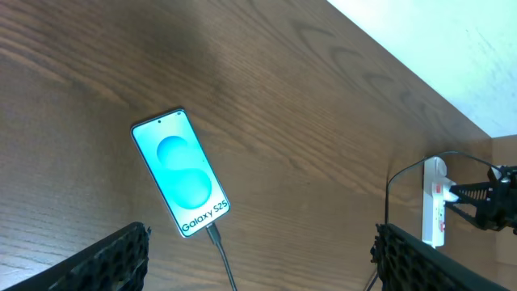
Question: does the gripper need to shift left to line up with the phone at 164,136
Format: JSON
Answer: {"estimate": true}

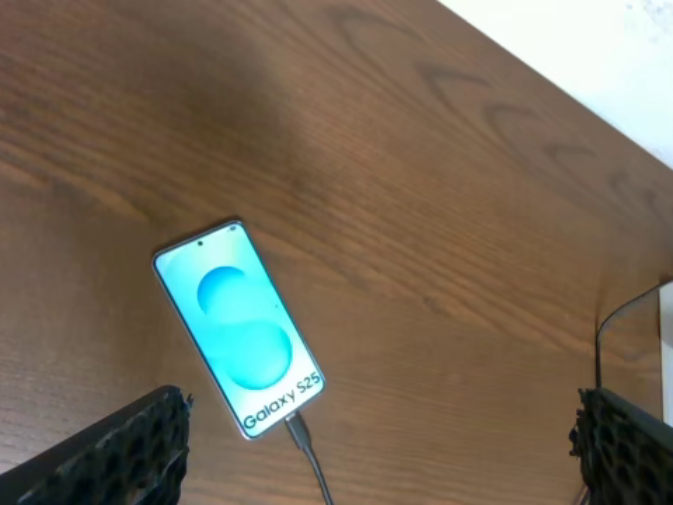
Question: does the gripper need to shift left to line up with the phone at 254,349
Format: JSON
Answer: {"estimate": true}

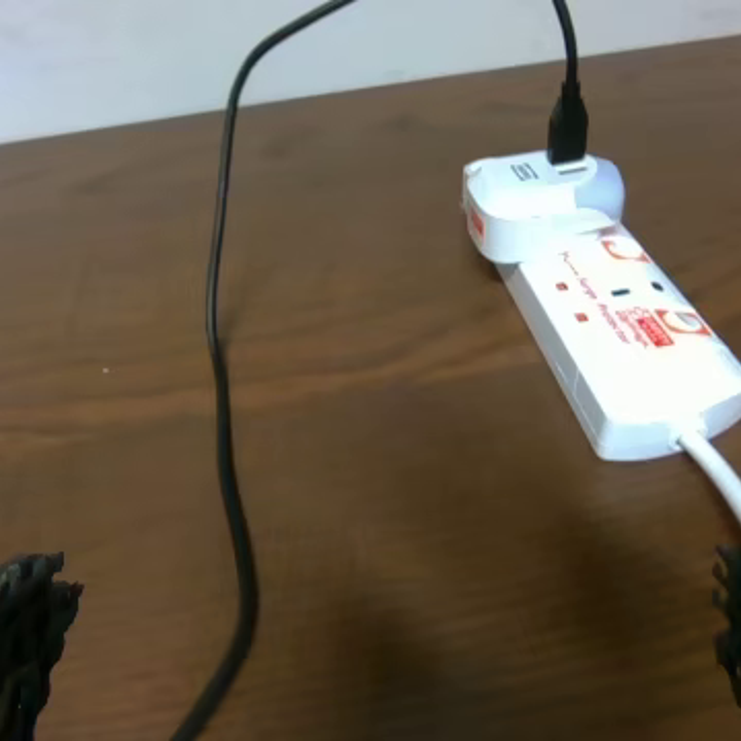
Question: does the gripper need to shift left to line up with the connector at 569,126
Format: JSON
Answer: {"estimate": false}

